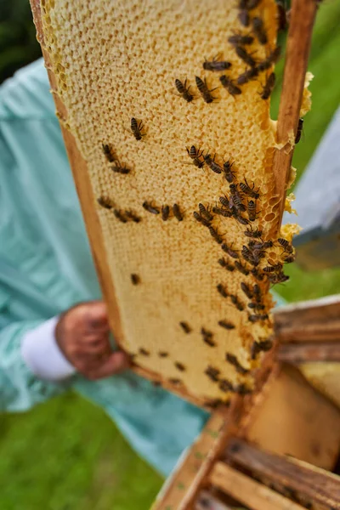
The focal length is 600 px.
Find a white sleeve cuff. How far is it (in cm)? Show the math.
Pixel: (45, 353)
Endpoints: (35, 328), (58, 380)
Span in the image = sqrt((58 - 35)**2 + (380 - 328)**2) = 57 px
Actual span ~ 8.5 cm
Distance = focal length * actual span / span in the image = 600 * 8.5 / 57 = 89.5 cm
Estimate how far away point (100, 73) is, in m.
0.58
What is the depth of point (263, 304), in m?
0.66
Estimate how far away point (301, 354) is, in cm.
78.4
